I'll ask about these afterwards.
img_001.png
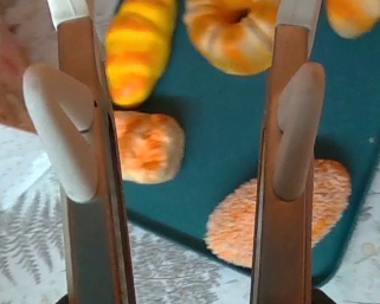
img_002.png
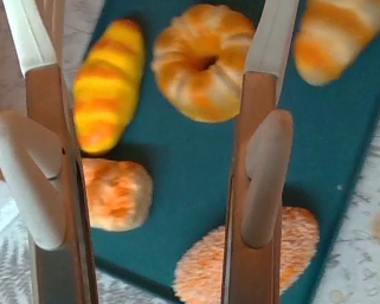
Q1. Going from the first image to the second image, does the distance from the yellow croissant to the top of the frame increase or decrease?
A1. increase

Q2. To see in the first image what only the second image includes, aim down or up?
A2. up

